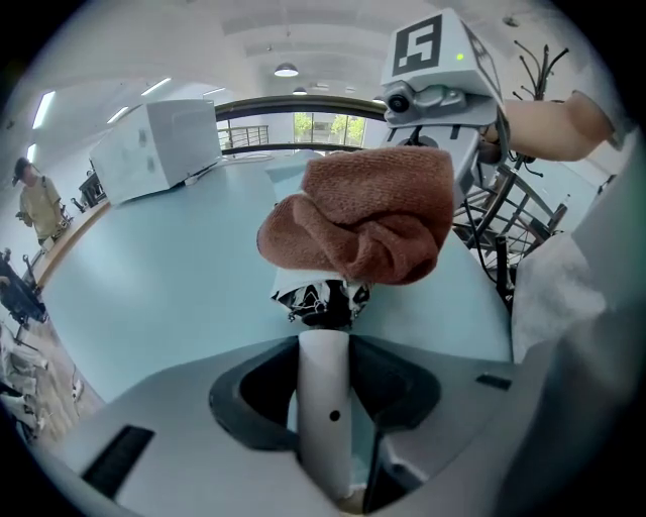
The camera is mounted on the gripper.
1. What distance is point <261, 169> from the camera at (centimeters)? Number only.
41.9
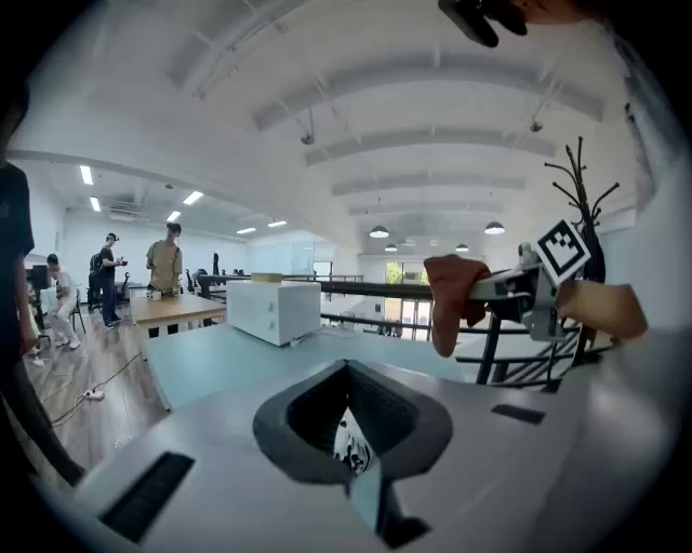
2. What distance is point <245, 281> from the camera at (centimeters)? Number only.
73.3
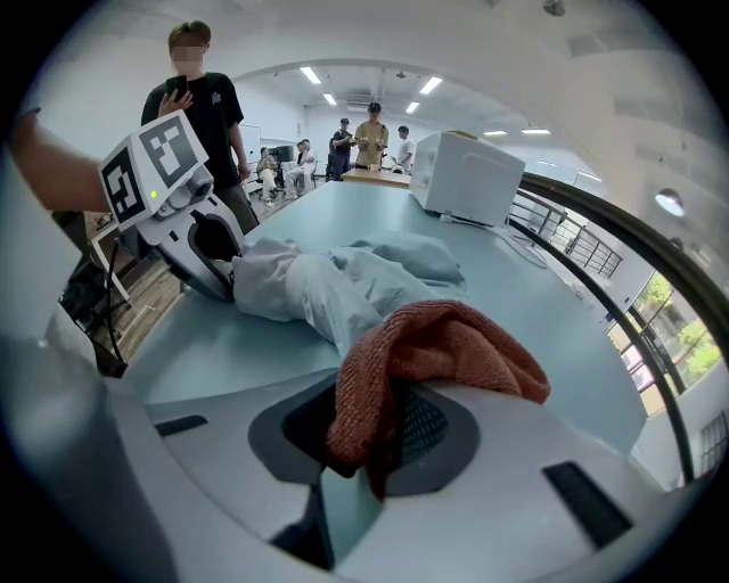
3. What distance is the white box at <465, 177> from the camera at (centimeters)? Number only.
41.9
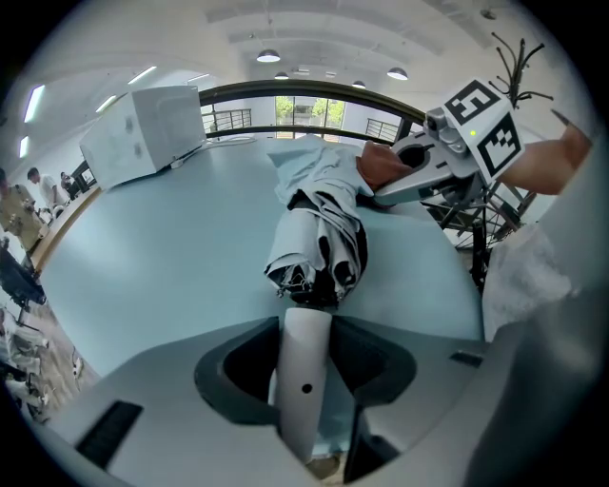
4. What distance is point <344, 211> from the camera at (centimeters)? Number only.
9.9
